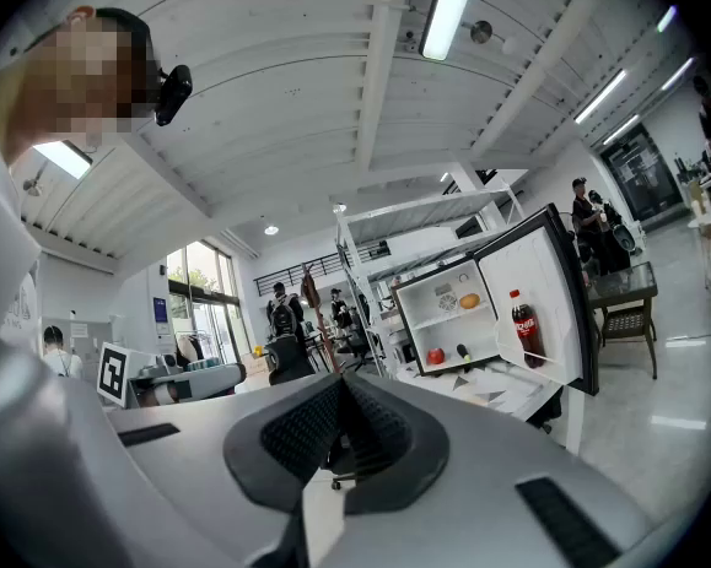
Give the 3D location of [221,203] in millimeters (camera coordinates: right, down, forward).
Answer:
(-1559, -951, 1765)

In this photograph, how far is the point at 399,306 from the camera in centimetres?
88.1

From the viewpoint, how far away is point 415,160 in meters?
2.129

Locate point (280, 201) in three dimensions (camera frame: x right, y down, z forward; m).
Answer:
(-0.831, -0.923, 1.877)

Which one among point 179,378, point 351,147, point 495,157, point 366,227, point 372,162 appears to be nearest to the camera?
point 179,378

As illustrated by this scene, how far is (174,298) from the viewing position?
9.920ft

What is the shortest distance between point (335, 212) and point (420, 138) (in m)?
1.721

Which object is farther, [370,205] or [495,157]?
[370,205]

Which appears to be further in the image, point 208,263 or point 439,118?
point 208,263

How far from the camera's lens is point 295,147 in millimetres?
1546

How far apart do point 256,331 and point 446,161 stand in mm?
6805

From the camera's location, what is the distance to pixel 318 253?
276.53 inches

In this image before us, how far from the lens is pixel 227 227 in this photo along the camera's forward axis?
185.3cm

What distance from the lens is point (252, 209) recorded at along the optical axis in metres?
1.824

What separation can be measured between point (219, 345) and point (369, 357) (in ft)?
13.374

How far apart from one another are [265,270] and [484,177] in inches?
307.86

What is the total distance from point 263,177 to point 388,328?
1.990 metres

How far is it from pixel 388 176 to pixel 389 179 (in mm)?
74

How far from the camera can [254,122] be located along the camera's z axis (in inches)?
43.49

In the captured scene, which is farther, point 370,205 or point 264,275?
point 264,275

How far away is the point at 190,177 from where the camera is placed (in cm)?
127.1

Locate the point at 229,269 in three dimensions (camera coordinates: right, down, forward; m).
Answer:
(-4.544, -0.516, 5.851)

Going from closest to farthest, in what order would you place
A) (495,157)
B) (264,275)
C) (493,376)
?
1. (493,376)
2. (495,157)
3. (264,275)
